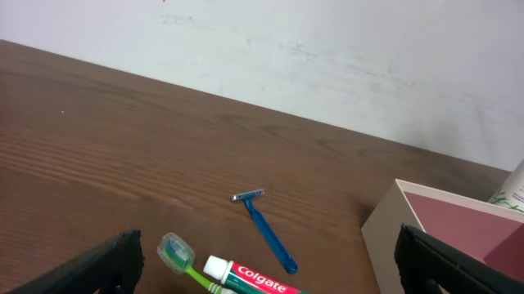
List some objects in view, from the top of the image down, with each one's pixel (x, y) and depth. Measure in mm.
white box: [493, 235], 347 mm
green toothbrush: [177, 255], 244 mm
blue razor: [288, 263], 284 mm
red toothpaste tube: [234, 276], 241 mm

